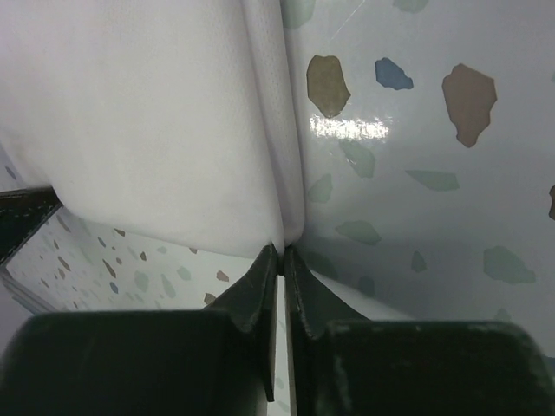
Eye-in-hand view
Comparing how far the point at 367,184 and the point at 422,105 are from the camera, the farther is the point at 367,184.
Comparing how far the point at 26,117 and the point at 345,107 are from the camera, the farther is the point at 26,117.
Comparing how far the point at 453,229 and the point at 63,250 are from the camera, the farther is the point at 63,250.
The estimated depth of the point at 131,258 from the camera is 25.2 centimetres.
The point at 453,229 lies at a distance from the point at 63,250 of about 36.1 centimetres.
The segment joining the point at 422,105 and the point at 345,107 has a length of 2.3 centimetres.
